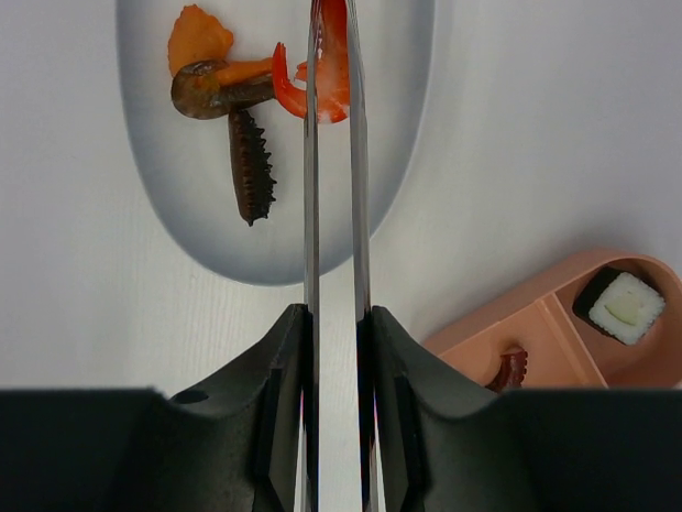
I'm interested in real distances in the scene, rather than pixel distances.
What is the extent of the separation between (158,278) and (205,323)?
0.158 ft

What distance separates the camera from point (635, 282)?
0.278 m

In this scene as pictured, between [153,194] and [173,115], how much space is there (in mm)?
56

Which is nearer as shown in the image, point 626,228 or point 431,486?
point 431,486

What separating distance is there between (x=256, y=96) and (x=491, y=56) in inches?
6.18

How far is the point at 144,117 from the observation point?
0.279 m

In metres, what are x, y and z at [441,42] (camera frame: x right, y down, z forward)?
(0.067, -0.141, 0.284)

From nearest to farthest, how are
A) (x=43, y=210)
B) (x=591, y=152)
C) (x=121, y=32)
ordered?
(x=121, y=32)
(x=591, y=152)
(x=43, y=210)

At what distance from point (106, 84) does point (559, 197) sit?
326mm

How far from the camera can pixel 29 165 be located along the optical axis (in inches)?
12.31

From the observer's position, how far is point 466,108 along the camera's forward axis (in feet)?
0.953

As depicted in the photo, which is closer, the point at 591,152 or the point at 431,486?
the point at 431,486

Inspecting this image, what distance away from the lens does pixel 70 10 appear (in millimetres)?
293

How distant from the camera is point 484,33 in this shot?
0.282 m

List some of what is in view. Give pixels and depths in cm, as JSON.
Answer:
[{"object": "black-and-white roll", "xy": [623, 306], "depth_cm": 28.1}, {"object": "white oval dish", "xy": [207, 227], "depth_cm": 29.6}]

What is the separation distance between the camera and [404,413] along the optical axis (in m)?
0.072

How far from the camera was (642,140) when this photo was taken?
28.8 centimetres

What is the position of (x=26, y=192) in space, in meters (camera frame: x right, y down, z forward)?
(-0.232, -0.047, 0.316)
